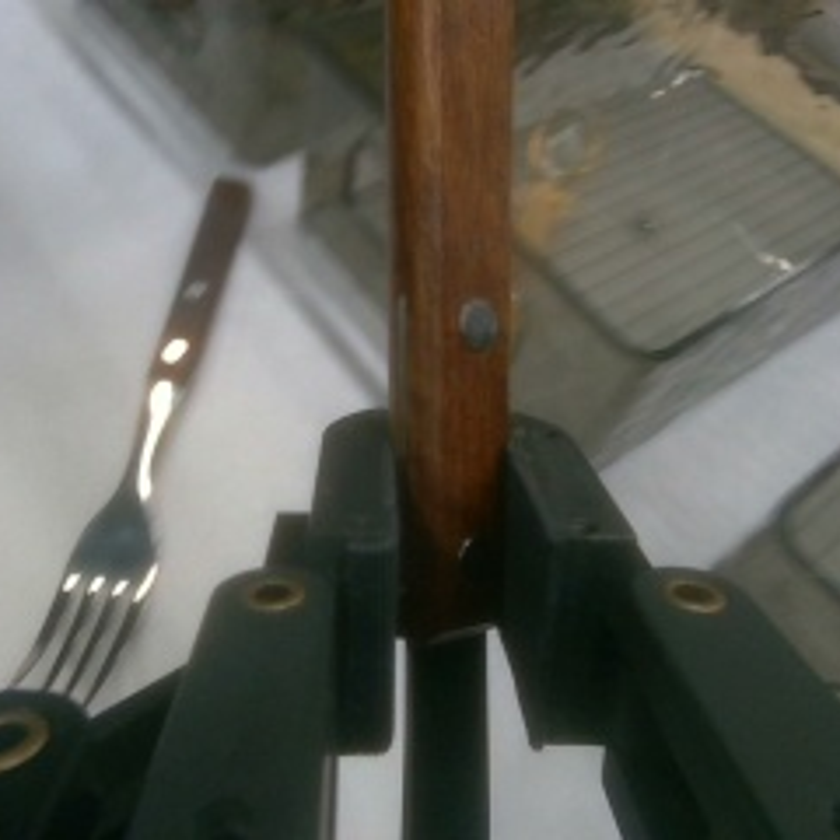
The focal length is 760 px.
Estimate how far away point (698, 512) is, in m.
0.252
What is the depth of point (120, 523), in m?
0.220
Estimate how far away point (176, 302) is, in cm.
26.8
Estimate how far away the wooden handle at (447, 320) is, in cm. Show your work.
Real size ~ 1.3 cm
Edges: (393, 320), (509, 320)
Size in pixels = 509 - 393 = 116 px
Depth = focal length * real size / size in pixels = 760 * 1.3 / 116 = 8.5 cm
